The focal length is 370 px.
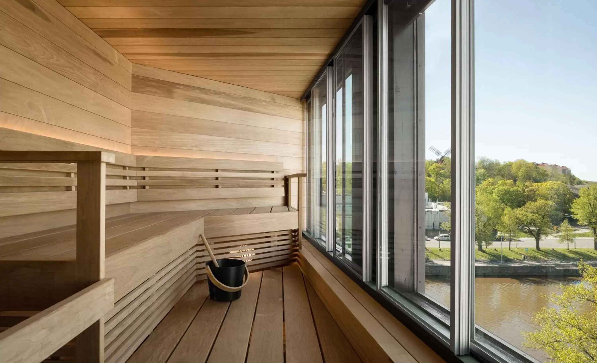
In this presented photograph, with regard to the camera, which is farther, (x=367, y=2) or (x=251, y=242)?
(x=251, y=242)

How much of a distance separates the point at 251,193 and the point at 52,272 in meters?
2.71

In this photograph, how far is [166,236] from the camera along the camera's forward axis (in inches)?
76.8

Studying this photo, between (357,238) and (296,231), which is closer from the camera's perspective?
(357,238)

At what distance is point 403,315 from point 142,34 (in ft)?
7.87

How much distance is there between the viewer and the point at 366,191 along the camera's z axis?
6.79 feet

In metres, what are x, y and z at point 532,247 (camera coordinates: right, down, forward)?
(0.58, 0.16, 0.92)

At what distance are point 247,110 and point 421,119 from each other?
8.85ft

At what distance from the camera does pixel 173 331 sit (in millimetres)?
1898

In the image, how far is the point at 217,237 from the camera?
2.96 m

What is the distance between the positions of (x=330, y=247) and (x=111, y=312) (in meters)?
1.79

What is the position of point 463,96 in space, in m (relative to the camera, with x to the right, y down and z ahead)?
(0.51, -0.26, 1.14)

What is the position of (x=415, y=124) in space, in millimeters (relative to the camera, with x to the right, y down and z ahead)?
(485, -238, 1547)

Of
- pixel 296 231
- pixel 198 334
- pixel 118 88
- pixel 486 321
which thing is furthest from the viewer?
pixel 296 231

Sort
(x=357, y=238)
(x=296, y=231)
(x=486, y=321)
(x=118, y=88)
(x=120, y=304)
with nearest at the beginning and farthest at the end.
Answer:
(x=486, y=321)
(x=120, y=304)
(x=357, y=238)
(x=118, y=88)
(x=296, y=231)

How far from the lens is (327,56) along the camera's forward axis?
2.93 metres

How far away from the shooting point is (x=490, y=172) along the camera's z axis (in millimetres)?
1042

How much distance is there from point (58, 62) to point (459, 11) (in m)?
2.18

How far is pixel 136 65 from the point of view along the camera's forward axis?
3.22m

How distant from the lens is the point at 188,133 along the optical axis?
354 cm

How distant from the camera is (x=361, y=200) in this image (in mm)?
2143

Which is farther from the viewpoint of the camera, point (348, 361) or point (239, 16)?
point (239, 16)

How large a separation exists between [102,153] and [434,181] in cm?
111
